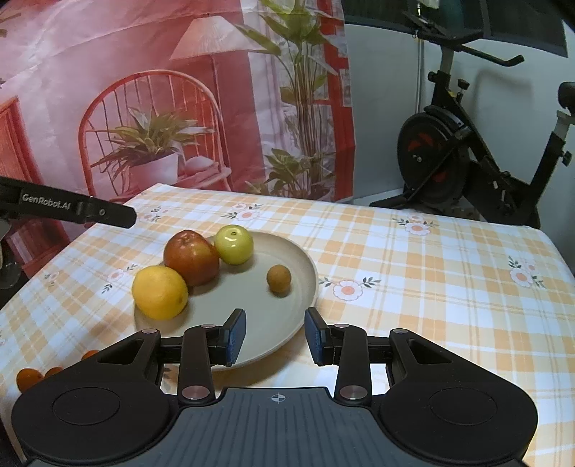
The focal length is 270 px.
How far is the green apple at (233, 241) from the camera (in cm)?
31.5
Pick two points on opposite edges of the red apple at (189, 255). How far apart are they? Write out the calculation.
True span ≈ 6.7 cm
Endpoints: (170, 239), (215, 278)
Span in pixels = √((215 − 170)² + (278 − 239)²) = 60 px
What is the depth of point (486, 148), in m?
0.756
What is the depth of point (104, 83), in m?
0.470
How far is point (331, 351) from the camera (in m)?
0.094
